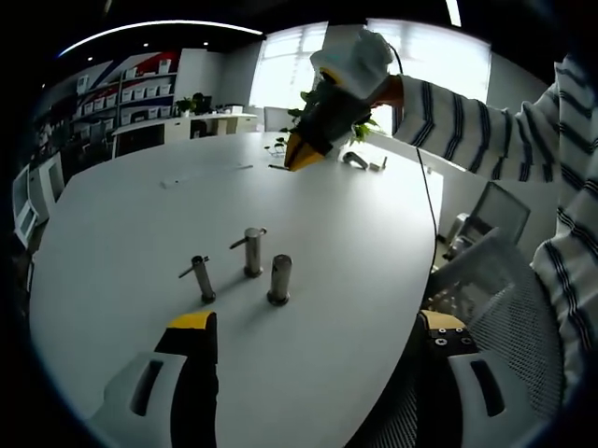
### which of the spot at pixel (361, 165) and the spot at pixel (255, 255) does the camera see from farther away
As for the spot at pixel (361, 165) and the spot at pixel (255, 255), the farther away is the spot at pixel (361, 165).

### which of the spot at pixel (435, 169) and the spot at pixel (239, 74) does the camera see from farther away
As for the spot at pixel (435, 169) and the spot at pixel (239, 74), the farther away is the spot at pixel (239, 74).

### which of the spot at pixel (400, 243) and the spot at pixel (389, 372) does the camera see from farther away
As for the spot at pixel (400, 243) and the spot at pixel (389, 372), the farther away is the spot at pixel (400, 243).

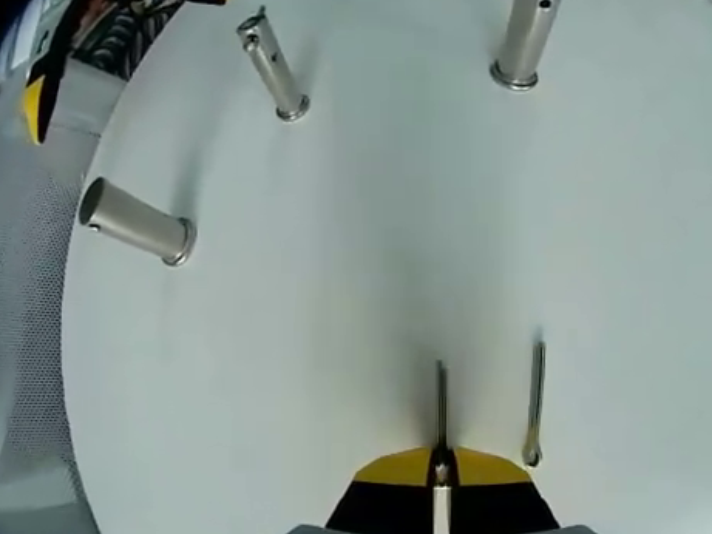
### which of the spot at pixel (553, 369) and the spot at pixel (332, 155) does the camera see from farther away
As for the spot at pixel (553, 369) and the spot at pixel (332, 155), the farther away is the spot at pixel (332, 155).

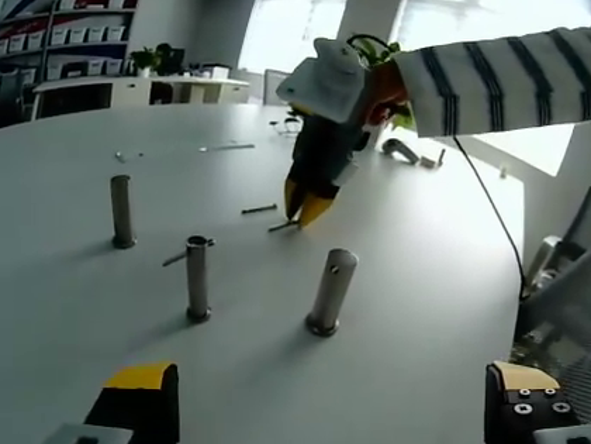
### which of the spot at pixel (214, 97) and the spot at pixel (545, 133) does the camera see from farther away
As for the spot at pixel (214, 97) and the spot at pixel (545, 133), the farther away is the spot at pixel (214, 97).

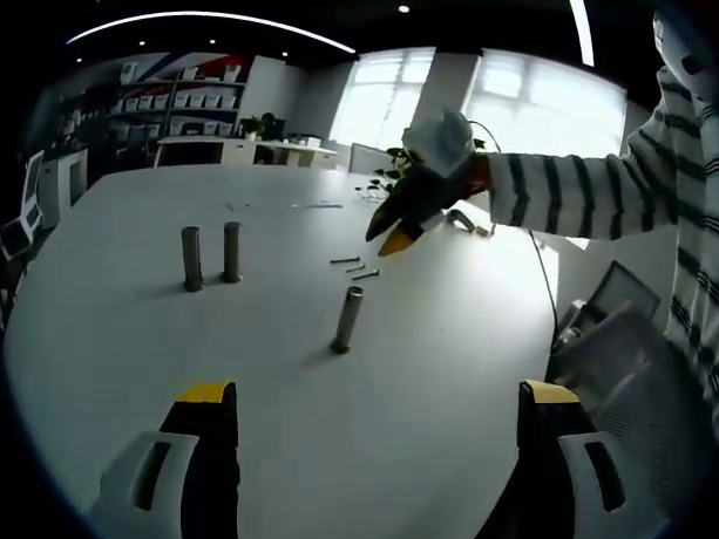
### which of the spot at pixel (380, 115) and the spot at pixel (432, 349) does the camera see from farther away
As for the spot at pixel (380, 115) and the spot at pixel (432, 349), the farther away is the spot at pixel (380, 115).

